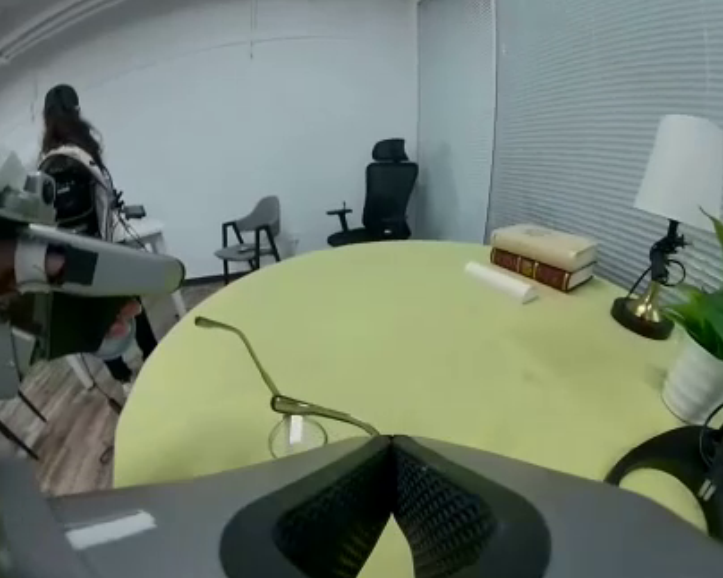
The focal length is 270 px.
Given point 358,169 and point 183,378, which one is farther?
point 358,169

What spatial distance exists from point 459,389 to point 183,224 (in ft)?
9.205

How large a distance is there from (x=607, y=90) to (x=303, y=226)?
2323 millimetres

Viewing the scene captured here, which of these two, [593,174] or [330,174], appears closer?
[593,174]

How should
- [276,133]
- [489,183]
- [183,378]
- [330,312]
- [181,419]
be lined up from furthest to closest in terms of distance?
[276,133] → [489,183] → [330,312] → [183,378] → [181,419]

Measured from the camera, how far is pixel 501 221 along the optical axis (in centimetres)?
118.1

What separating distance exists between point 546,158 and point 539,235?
512mm

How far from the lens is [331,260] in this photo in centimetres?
73.0

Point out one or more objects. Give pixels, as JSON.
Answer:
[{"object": "glasses", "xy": [280, 403]}]

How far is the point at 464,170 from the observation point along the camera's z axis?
1.486 metres

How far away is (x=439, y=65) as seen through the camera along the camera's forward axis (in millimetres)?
1561

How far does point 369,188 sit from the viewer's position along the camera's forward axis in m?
2.298

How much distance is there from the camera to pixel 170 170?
7.017 feet

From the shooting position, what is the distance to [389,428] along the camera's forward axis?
250mm

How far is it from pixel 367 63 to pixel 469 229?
1.770m

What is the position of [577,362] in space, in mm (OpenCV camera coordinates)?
(304, 104, 304)

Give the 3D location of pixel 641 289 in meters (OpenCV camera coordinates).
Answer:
(0.738, -0.006, 0.498)

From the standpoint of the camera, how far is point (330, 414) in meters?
0.272
